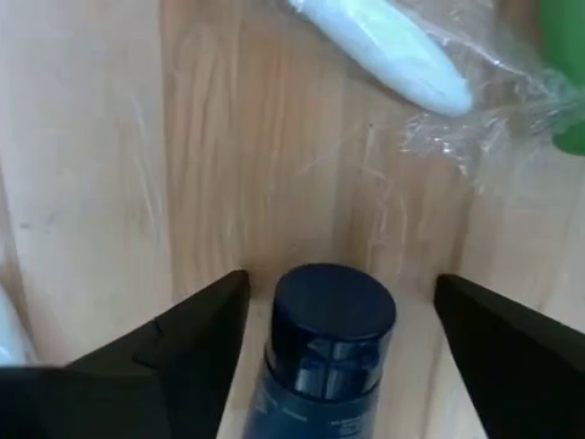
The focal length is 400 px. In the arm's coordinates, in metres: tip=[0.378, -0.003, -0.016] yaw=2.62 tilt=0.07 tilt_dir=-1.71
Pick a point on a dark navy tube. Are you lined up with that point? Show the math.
Dark navy tube: at (326, 335)
Spot straight below the gripper: (347, 288)
Gap right in the image ≈ -0.006 m
Gap up in the image ≈ 0.006 m (as if seen from straight overhead; perspective puts the point's pixel below the landing spot)
Image right, in the arm's axes = (cos(yaw), sin(yaw)) = (cos(2.62), sin(2.62)) = (-0.867, 0.498)
Image up, in the arm's axes = (-sin(yaw), cos(yaw)) = (-0.498, -0.867)
Move = gap right × image right + gap up × image up = -0.006 × (-0.867, 0.498) + 0.006 × (-0.498, -0.867) = (0.002, -0.008) m
New position = tip + move = (0.378, -0.003) + (0.002, -0.008) = (0.380, -0.011) m
Distance to move = √(0.002² + (-0.008)²) = 0.008 m
Lined up (within 0.02 m)? 0.008 < 0.02, so yes
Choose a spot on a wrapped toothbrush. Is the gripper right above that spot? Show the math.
Wrapped toothbrush: at (386, 49)
Spot straight below the gripper: (347, 288)
Gap right in the image ≈ 0.005 m
Gap up in the image ≈ 0.059 m
Image right, in the arm's axes = (cos(yaw), sin(yaw)) = (cos(2.62), sin(2.62)) = (-0.867, 0.498)
Image up, in the arm's axes = (-sin(yaw), cos(yaw)) = (-0.498, -0.867)
Move = gap right × image right + gap up × image up = 0.005 × (-0.867, 0.498) + 0.059 × (-0.498, -0.867) = (-0.034, -0.049) m
New position = tip + move = (0.378, -0.003) + (-0.034, -0.049) = (0.344, -0.052) m
Distance to move = √((-0.034)² + (-0.049)²) = 0.060 m
Lined up (within 0.02 m)? 0.060 ≥ 0.02, so no
